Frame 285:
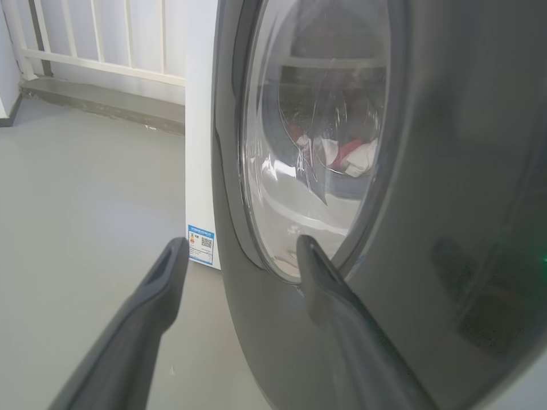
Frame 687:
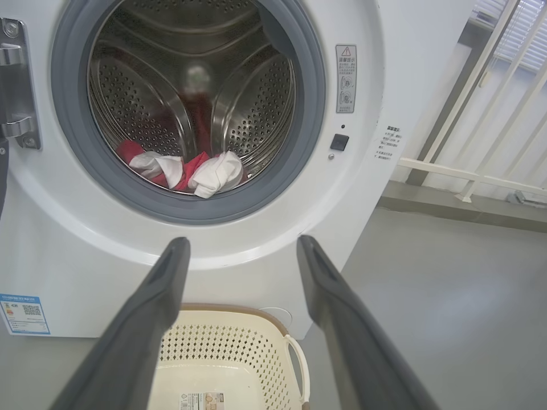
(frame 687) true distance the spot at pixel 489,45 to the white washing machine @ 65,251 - 1849 millimeters
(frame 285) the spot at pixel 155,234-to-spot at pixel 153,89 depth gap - 610 millimeters
